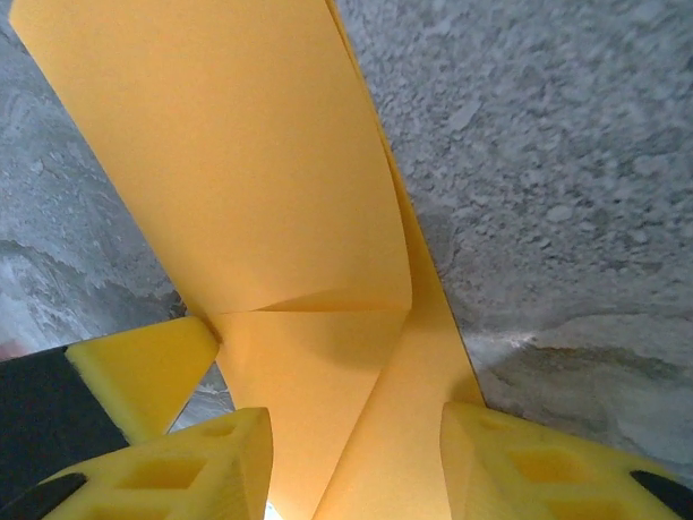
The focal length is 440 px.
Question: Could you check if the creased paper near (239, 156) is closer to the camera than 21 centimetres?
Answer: Yes.

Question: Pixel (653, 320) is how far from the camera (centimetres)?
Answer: 6.2 centimetres.

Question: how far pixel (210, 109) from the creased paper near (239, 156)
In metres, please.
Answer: 0.013 metres.

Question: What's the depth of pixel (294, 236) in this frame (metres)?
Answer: 0.102 metres.

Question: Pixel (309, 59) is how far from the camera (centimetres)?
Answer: 8.0 centimetres.

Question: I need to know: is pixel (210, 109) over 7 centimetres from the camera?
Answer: Yes.

